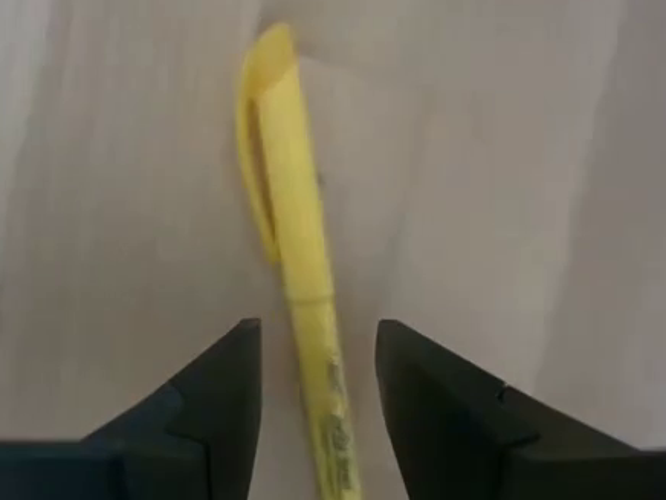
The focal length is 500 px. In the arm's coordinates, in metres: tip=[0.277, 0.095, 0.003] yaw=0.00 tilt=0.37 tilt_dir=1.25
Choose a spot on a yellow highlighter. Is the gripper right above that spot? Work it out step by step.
Yellow highlighter: pixel (304, 305)
Where the gripper would land: (314, 343)
Gap right in the picture ≈ -0.002 m
Gap up in the picture ≈ 0.009 m
Picture right, in the arm's axes = (cos(yaw), sin(yaw)) = (cos(0.00), sin(0.00)) = (1.000, 0.000)
Picture up, in the arm's axes = (-sin(yaw), cos(yaw)) = (0.000, 1.000)
Move = gap right * picture right + gap up * picture up = -0.002 * (1.000, 0.000) + 0.009 * (0.000, 1.000) = (-0.002, 0.009) m
New position = tip + move = (0.277, 0.095) + (-0.002, 0.009) = (0.275, 0.104) m
Distance to move = sqrt((-0.002)^2 + 0.009^2) = 0.009 m
Lined up (within 0.02 m)? 0.009 < 0.02, so yes
